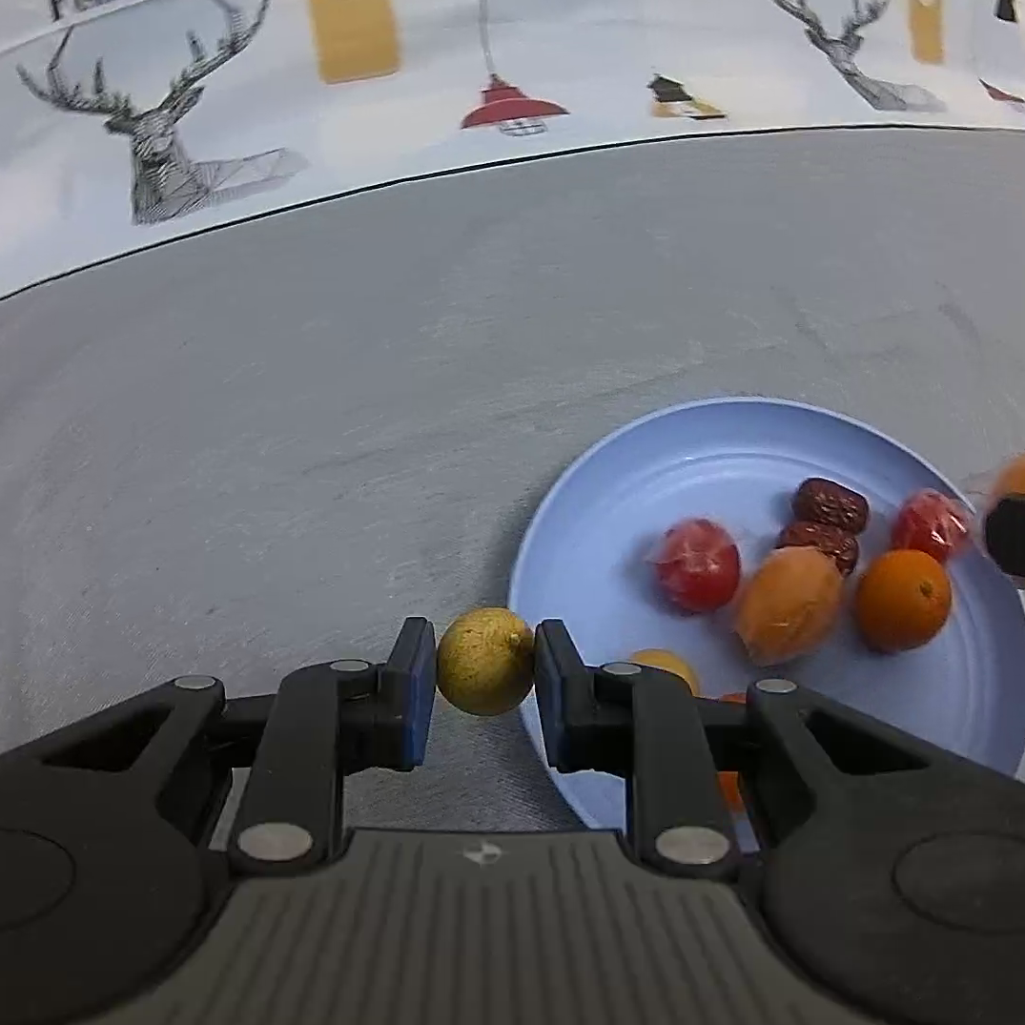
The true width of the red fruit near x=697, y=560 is 1.2 inches.
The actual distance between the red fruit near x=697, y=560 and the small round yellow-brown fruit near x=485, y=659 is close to 4.4 inches.
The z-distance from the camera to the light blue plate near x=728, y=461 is 10.8 inches.
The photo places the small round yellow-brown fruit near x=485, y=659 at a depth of 5.6 inches.
